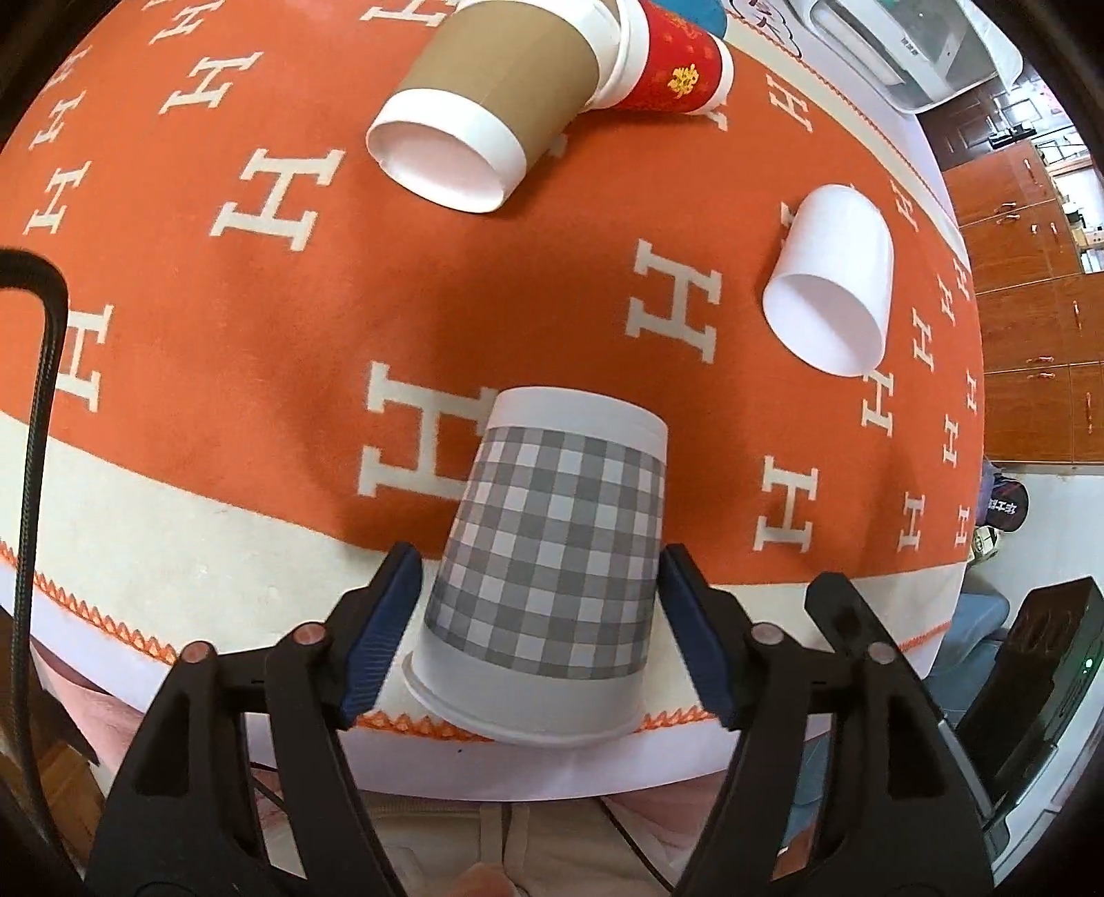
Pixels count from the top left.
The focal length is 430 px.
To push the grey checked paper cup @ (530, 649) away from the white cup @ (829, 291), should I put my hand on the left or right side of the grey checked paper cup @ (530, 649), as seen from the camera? Right.
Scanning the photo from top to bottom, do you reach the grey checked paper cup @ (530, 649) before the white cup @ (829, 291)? No.
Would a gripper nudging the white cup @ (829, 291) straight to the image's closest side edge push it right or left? Right.
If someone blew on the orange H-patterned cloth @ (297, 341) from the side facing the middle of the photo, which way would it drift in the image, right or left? Left.
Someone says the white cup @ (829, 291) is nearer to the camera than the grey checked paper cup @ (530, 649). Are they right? No.
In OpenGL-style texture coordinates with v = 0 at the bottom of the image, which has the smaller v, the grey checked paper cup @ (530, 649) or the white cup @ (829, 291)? The grey checked paper cup.
